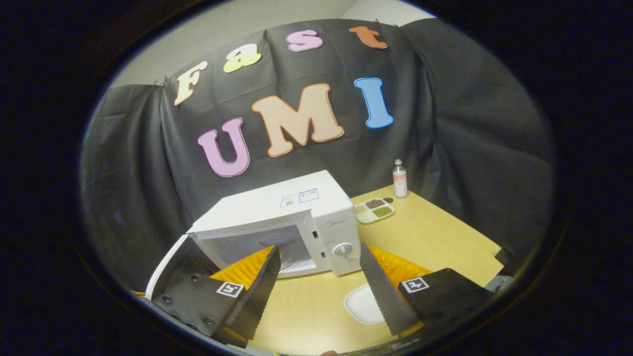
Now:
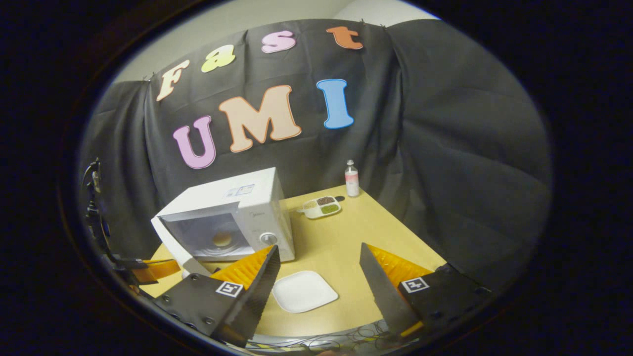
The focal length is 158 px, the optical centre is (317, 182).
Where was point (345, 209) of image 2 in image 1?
[398, 211]
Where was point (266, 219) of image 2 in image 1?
[345, 227]
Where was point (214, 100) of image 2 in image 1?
[244, 100]
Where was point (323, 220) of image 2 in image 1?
[379, 224]
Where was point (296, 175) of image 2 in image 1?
[340, 178]
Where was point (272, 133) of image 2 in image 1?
[313, 134]
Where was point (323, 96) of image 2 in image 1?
[362, 95]
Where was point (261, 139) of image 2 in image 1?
[302, 141]
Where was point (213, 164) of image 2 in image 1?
[247, 171]
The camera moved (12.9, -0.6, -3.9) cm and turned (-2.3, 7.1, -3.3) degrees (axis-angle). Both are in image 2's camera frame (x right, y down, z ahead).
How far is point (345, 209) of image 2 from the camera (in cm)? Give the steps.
Same point in image 1: (398, 211)
Lens distortion: too large to triangulate
Depth: about 65.4 cm
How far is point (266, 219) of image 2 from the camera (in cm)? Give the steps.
Same point in image 1: (345, 227)
Lens distortion: too large to triangulate
Depth: about 33.9 cm
